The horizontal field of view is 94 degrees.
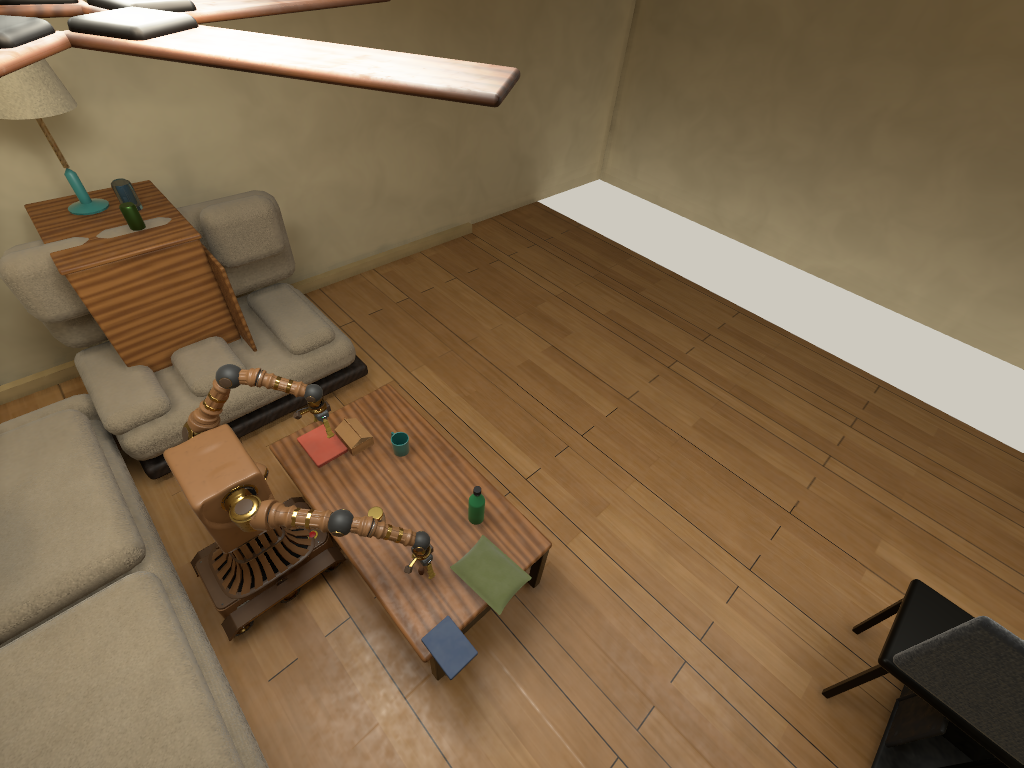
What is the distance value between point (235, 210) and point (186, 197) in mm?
788

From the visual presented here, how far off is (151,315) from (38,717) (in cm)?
179.7

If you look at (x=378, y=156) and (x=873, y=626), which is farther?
(x=378, y=156)

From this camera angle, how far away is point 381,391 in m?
2.655

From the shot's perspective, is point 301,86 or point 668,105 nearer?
point 301,86

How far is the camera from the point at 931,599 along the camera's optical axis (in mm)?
1964

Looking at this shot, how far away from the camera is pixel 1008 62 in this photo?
131.08 inches

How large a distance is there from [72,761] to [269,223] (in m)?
2.510

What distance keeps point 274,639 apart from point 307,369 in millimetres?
1455

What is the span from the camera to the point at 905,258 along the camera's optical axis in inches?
167.21

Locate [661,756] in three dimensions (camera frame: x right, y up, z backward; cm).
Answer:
(61.7, -153.7, -195.3)

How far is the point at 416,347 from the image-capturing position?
3610 millimetres

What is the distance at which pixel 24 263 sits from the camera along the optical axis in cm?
217.5

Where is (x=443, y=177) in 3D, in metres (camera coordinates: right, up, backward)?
(-0.646, 1.949, -4.467)

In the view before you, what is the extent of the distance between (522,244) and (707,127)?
231.6cm

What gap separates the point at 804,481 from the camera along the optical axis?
3001mm

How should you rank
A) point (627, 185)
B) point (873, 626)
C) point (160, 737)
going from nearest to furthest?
point (160, 737) → point (873, 626) → point (627, 185)

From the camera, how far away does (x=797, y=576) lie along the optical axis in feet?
8.366

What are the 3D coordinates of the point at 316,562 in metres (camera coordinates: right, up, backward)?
(-0.940, -0.858, -2.276)

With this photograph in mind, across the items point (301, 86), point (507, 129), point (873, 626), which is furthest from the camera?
point (507, 129)

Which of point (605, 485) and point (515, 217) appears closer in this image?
point (605, 485)

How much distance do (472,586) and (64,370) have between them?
3114 mm

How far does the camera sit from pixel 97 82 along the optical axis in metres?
2.549
